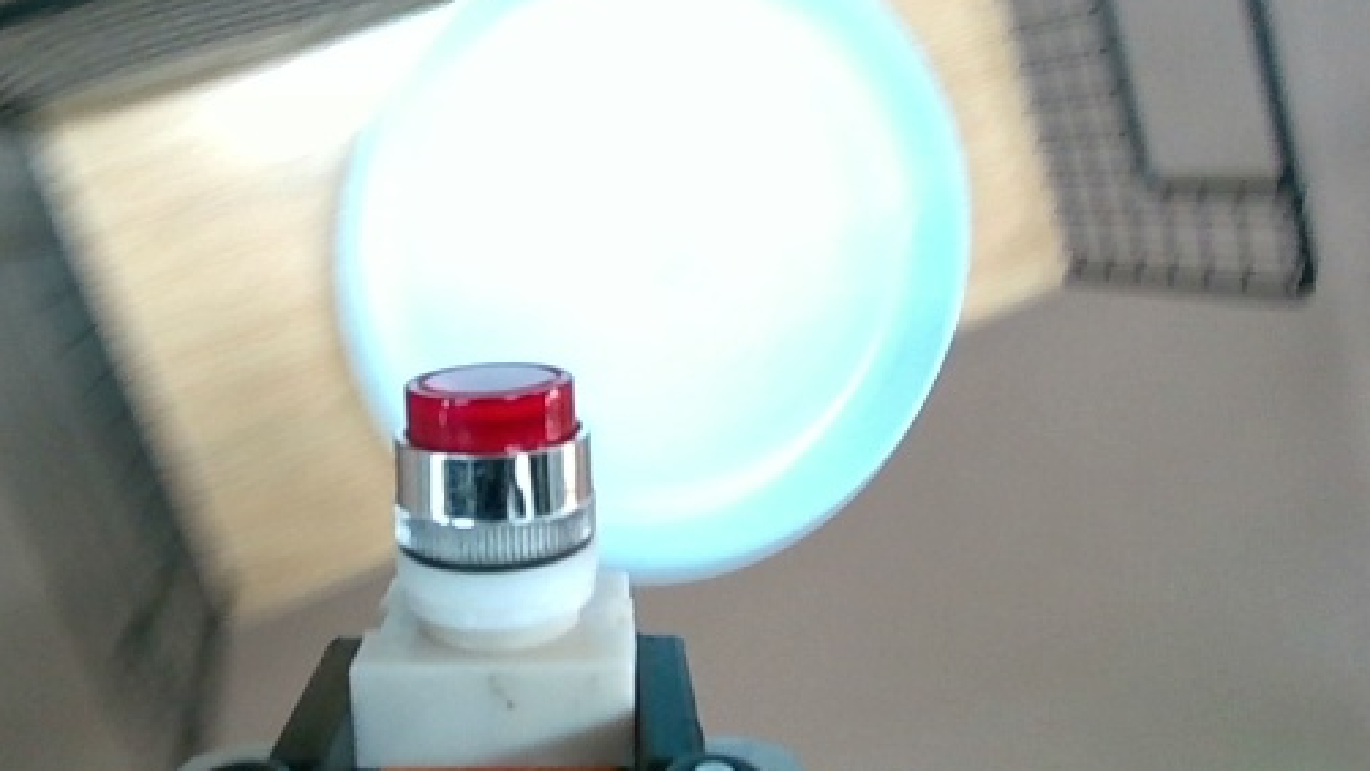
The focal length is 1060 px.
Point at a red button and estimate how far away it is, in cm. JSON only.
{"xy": [483, 407], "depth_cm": 14.0}
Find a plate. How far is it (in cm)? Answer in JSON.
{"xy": [663, 164], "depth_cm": 31.6}
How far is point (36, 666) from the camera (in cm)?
43.9
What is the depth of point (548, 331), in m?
0.32
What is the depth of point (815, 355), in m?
0.34
